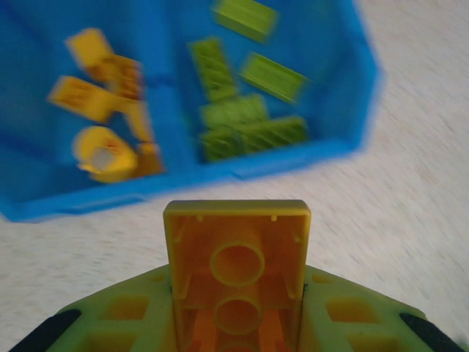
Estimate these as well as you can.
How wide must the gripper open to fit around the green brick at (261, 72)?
3.3 centimeters.
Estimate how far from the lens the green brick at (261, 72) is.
30.3 centimeters.
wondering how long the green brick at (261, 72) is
6.4 centimeters.
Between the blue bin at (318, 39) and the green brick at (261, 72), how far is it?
6.6 centimeters.
